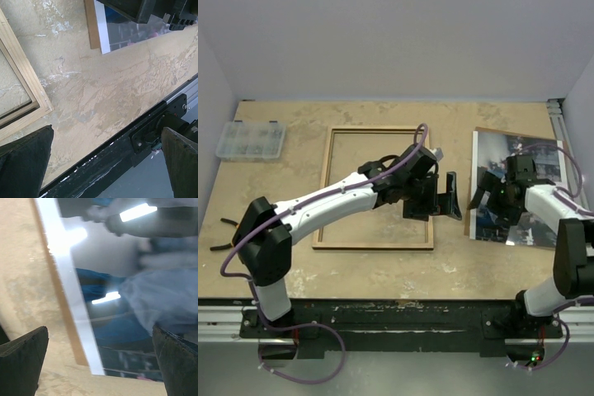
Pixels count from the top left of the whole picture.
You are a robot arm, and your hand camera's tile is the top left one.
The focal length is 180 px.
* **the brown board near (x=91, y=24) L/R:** left
